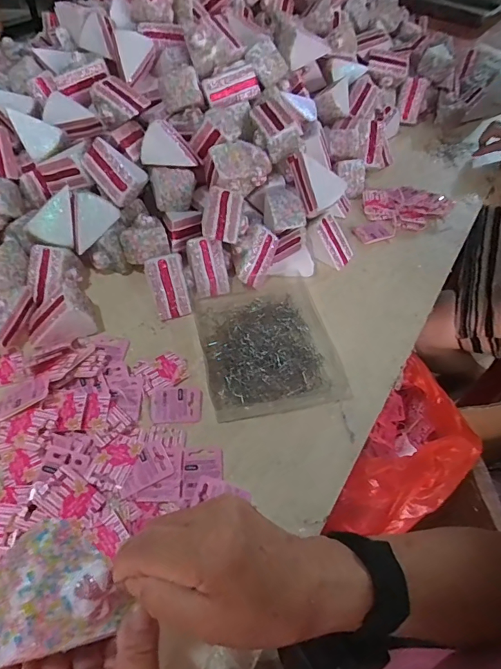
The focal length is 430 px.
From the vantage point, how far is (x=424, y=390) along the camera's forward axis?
835mm

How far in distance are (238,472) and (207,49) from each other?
70.8 cm

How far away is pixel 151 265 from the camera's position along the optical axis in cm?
64.0

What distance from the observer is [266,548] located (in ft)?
0.749

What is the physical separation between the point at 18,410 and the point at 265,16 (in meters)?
0.977

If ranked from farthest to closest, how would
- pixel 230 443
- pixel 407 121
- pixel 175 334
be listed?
pixel 407 121, pixel 175 334, pixel 230 443

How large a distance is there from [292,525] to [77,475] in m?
0.245

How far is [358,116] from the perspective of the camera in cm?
98.0

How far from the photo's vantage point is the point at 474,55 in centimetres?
151.8

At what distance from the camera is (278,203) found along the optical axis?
0.702 metres

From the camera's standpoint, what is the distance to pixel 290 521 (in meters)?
0.487

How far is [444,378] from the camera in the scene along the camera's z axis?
4.646ft

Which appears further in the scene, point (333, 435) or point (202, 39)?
point (202, 39)

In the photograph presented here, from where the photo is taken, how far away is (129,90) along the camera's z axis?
28.86 inches

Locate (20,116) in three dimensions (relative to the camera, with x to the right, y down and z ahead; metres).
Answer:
(-0.362, -0.343, 0.676)

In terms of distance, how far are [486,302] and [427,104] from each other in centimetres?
61.1

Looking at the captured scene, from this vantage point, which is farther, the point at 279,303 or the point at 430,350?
the point at 430,350

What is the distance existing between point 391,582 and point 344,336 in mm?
413

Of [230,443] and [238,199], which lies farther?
[238,199]

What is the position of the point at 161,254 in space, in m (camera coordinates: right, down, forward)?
(-0.137, -0.124, 0.663)

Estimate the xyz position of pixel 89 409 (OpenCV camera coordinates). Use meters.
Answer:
(-0.193, 0.090, 0.516)

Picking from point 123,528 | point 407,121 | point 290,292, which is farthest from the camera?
point 407,121

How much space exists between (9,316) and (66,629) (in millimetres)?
450
